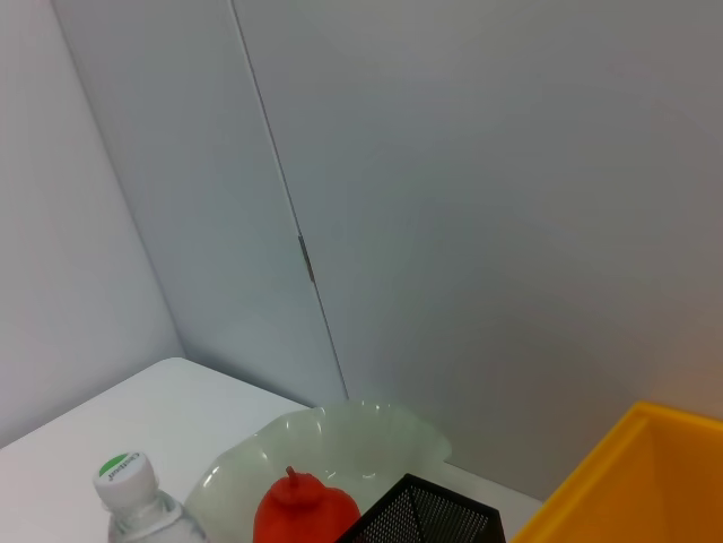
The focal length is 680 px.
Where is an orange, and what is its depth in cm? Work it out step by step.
Position in the image: (297, 513)
Endpoints: (259, 504), (357, 504)
Size in the image = 357 - 259 = 98 px
True size: about 7.7 cm
Depth = focal length * true size / size in the image = 680 * 7.7 / 98 = 53.4 cm
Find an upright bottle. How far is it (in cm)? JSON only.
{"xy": [127, 481], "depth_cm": 39.0}
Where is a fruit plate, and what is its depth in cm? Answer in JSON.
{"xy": [384, 427], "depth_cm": 61.0}
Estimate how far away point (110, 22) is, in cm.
73.9
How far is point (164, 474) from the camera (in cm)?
70.8
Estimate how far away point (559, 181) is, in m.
0.409
